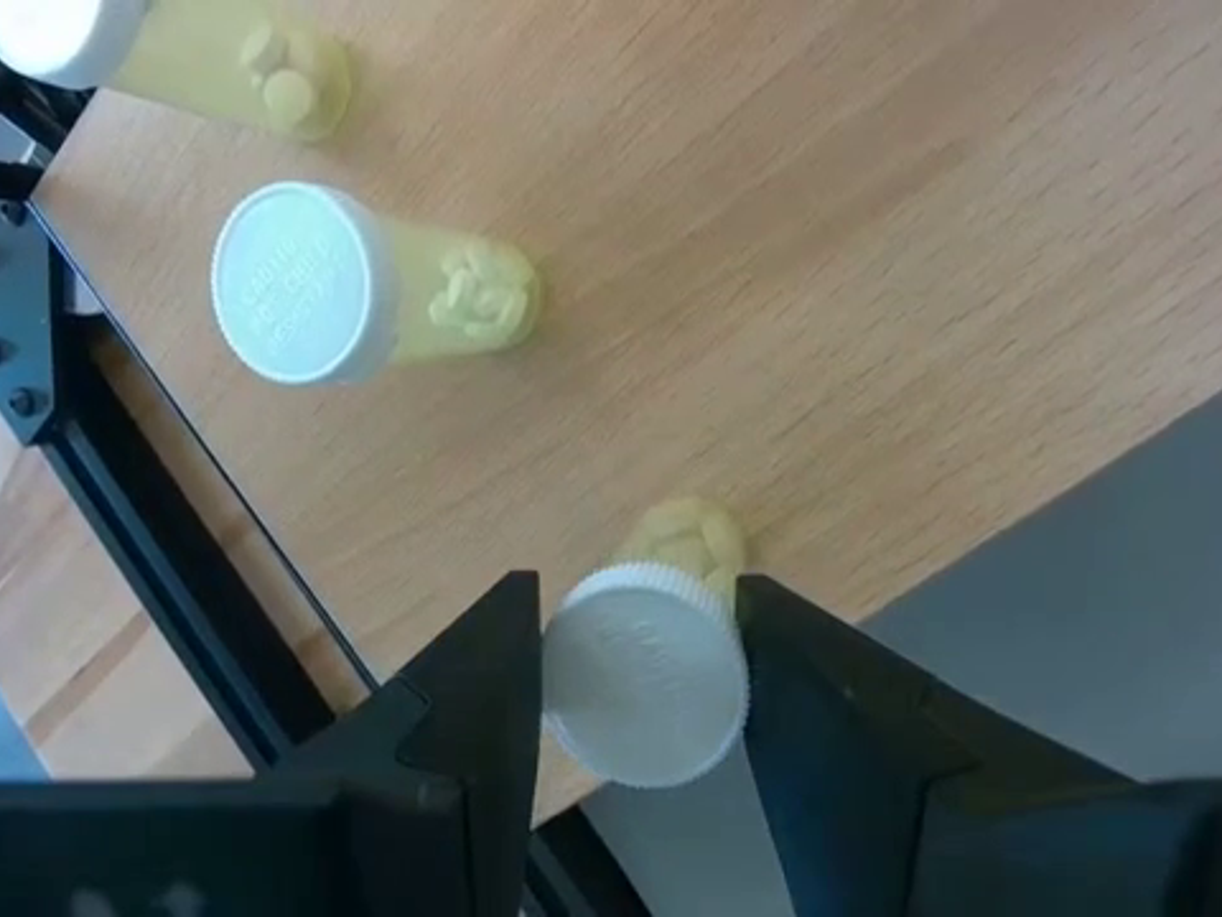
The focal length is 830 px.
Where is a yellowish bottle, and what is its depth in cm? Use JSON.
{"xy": [357, 291], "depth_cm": 10.4}
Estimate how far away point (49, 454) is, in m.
0.257
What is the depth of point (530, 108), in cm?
15.3
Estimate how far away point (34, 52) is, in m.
0.115
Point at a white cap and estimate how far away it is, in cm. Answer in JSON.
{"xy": [645, 673], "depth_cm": 10.0}
